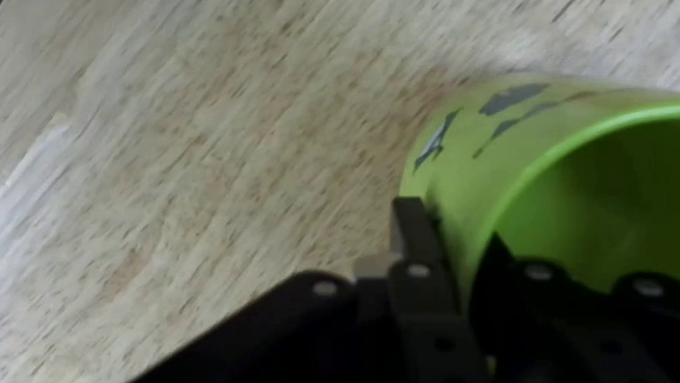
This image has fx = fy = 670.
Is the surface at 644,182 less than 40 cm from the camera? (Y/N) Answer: Y.
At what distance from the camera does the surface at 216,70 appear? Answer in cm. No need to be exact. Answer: 23 cm.
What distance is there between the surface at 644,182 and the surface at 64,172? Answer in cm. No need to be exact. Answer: 19 cm.
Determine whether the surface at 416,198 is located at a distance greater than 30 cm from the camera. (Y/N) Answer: N.
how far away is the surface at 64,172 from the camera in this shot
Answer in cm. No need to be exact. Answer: 24 cm.
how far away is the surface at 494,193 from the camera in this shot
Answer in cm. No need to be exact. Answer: 14 cm.
